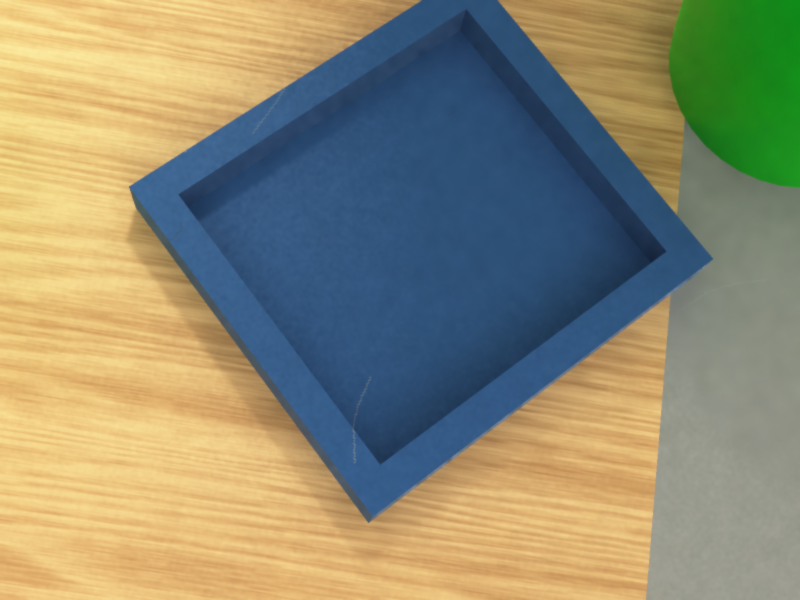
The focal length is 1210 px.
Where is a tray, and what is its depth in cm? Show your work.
Pixel: (417, 240)
Endpoints: (246, 356), (583, 103)
Span in the image = sqrt((583 - 246)^2 + (356 - 103)^2) = 421 px
Actual span: about 10.1 cm
Depth = focal length * actual span / span in the image = 1210 * 10.1 / 421 = 29.0 cm
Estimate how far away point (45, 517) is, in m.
0.266
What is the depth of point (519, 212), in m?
0.293
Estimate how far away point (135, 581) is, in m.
0.264
